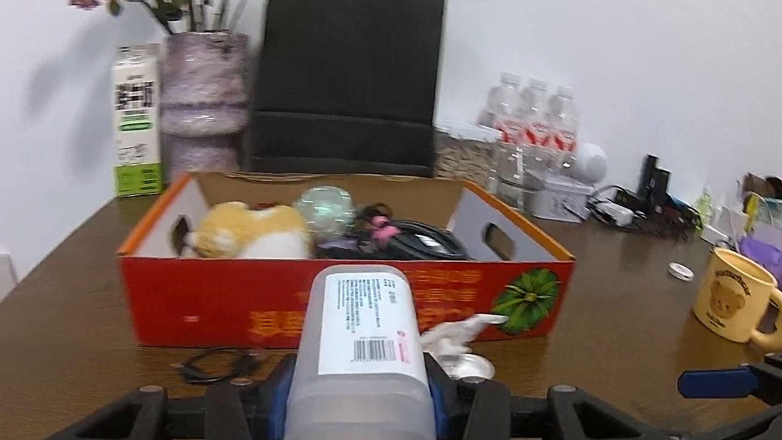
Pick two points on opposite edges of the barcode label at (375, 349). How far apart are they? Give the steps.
Physical size ≈ 1.2 cm
Edges: (353, 350), (395, 349)
Size in the image = √((395 - 353)² + (350 - 349)²) = 42 px
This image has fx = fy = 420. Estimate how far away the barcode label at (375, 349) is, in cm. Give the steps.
Distance from the camera = focal length × physical size / size in the image = 420 × 1.2 / 42 = 12.0 cm
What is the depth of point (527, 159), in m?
0.64
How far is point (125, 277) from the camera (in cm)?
24.0
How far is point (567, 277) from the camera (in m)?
0.30
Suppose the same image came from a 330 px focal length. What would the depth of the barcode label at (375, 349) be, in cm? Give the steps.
Distance from the camera = focal length × physical size / size in the image = 330 × 1.2 / 42 = 9.4 cm
